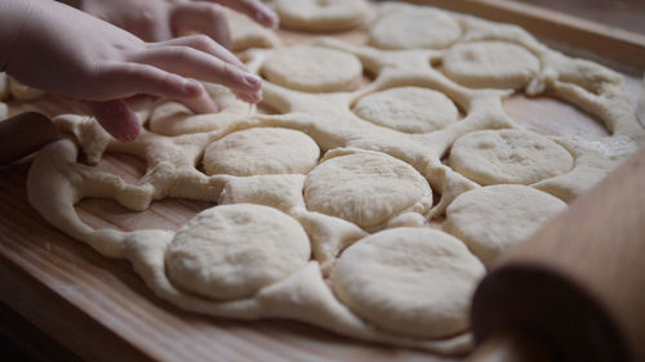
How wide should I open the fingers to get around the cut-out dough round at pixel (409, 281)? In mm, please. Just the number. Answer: 65
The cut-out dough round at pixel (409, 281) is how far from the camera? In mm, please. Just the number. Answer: 410
